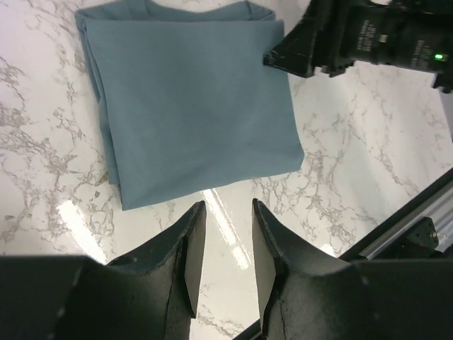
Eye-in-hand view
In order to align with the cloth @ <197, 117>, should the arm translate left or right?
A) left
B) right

A

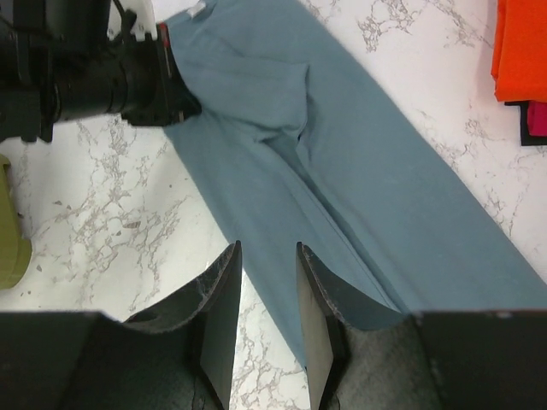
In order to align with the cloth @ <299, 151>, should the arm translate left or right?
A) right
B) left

A

